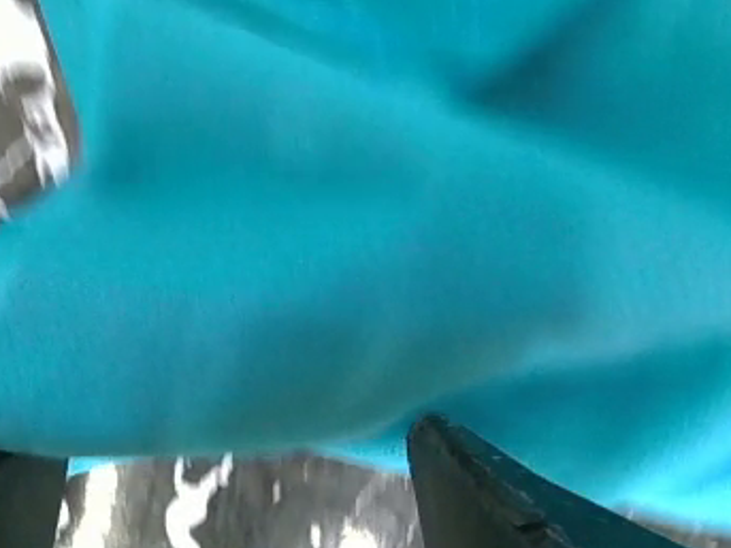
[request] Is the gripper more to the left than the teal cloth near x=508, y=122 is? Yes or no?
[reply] yes
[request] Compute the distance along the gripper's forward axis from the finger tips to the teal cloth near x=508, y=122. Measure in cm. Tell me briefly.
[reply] Something like 3.2 cm.
